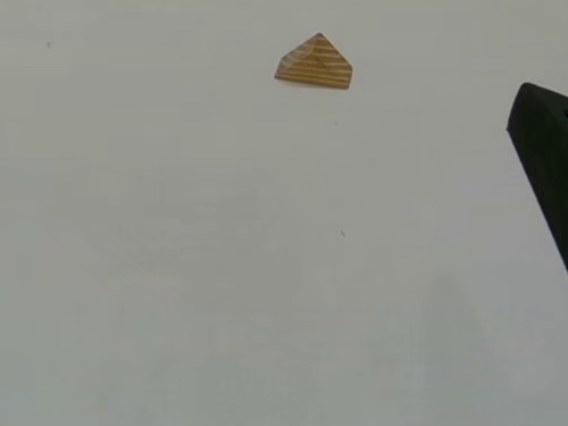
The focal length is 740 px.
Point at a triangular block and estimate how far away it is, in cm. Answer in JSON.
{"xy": [314, 64], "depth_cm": 47.9}
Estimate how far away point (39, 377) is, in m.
0.323
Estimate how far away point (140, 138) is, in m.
0.443
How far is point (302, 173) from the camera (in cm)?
41.5
